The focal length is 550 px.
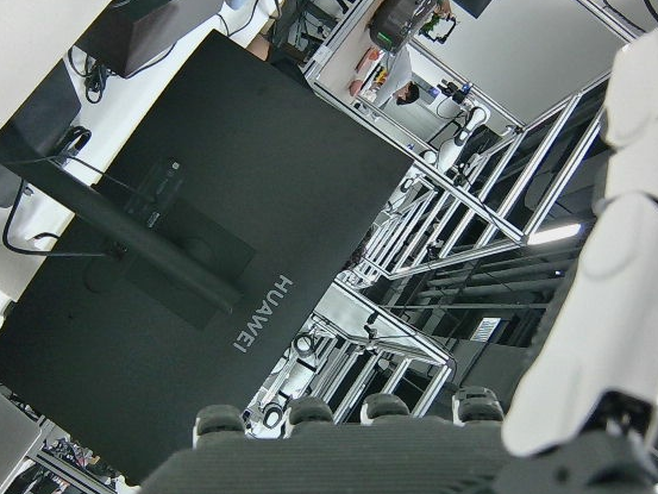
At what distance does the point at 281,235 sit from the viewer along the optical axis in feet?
2.247

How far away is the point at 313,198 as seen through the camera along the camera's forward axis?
68.9 cm

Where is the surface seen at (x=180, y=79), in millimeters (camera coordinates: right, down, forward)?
(-190, -214, 717)

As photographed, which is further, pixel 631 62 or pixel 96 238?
pixel 96 238

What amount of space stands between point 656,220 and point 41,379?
763 millimetres

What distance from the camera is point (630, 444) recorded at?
0.230 feet

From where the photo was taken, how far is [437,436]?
0.317 feet

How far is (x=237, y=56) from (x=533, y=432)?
0.710 metres

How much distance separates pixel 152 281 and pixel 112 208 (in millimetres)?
119

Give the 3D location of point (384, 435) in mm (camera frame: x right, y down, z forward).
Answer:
(10, 33, 96)

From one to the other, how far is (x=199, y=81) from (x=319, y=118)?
6.37 inches

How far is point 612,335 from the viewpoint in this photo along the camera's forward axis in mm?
75

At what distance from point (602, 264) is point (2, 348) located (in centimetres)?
78.4

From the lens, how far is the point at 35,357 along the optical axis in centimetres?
70.0

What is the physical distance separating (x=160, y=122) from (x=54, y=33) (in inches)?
9.20

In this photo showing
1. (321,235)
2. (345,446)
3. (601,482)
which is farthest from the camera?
(321,235)

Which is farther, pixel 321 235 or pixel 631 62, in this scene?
pixel 321 235

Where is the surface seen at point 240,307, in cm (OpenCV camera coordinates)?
(-10.8, 7.4, 67.7)

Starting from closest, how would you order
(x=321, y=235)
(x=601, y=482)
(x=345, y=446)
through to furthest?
(x=601, y=482), (x=345, y=446), (x=321, y=235)

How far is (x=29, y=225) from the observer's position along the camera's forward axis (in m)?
0.830

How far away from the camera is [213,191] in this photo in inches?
27.32

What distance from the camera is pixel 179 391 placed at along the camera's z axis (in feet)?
2.216

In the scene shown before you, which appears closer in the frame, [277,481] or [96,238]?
[277,481]
